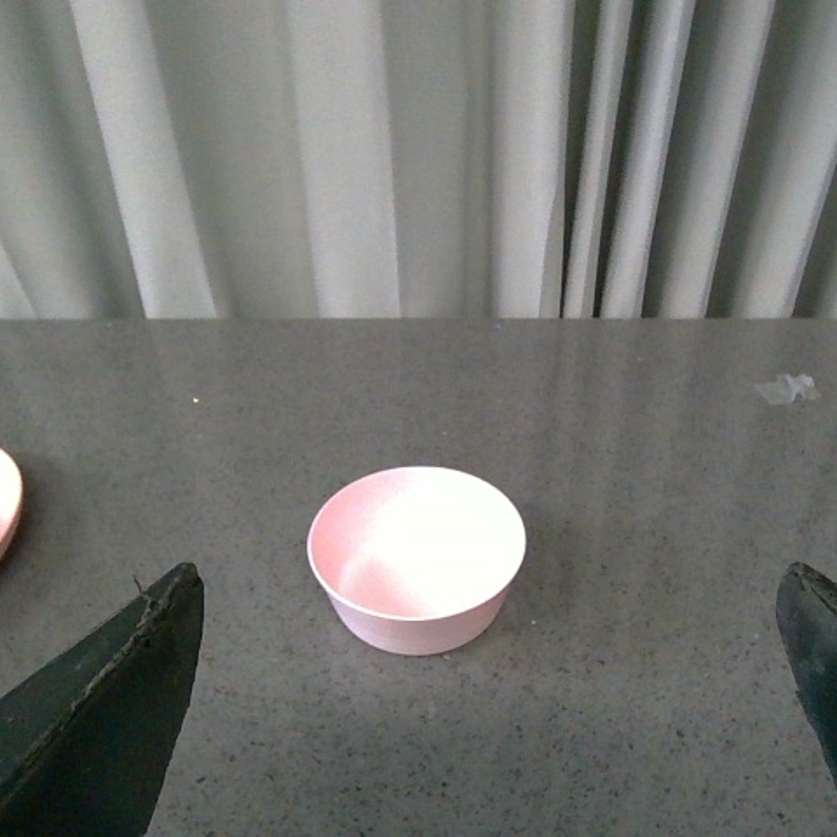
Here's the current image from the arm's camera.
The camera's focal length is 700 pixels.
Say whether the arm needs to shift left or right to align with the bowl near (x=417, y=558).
left
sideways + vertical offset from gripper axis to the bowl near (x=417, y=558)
left by 0.018 m / down by 0.217 m
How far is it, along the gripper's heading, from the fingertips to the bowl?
~0.256 m
